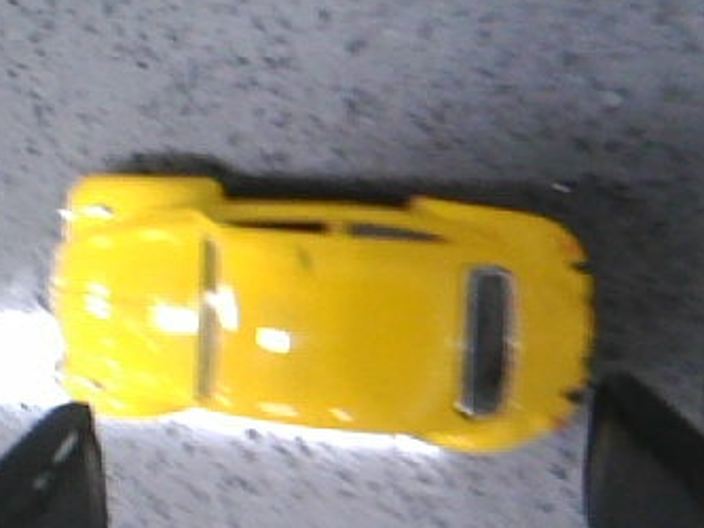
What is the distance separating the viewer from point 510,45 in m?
0.210

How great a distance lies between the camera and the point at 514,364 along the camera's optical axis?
19.0cm

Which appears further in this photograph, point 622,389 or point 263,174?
point 263,174

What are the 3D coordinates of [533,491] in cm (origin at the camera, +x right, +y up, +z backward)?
(3.7, -4.6, -21.9)

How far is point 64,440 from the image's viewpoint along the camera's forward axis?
0.103m

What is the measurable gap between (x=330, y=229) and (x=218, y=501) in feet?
0.234

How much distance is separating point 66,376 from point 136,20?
7.5cm

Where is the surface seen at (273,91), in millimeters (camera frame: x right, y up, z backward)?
(-16, 36, -216)

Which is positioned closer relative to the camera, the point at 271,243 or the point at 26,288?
the point at 271,243

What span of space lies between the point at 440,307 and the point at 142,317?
0.185 ft

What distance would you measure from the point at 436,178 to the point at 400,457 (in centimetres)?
5.9

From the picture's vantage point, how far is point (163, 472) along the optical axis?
0.743 feet

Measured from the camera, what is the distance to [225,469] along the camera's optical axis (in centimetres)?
22.5

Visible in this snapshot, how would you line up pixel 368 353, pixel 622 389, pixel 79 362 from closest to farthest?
pixel 622 389, pixel 368 353, pixel 79 362

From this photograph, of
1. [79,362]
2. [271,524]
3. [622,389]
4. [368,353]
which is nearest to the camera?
[622,389]

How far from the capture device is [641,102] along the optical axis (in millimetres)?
209

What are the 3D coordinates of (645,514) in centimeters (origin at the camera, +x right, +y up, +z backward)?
(2.7, -2.3, -9.8)

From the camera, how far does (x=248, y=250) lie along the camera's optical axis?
187 mm

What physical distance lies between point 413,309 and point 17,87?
10.1 cm

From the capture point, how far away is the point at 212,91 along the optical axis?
21.7cm

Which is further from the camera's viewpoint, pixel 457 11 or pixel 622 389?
pixel 457 11

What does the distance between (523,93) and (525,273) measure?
4.2 centimetres

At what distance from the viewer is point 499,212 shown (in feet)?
0.645
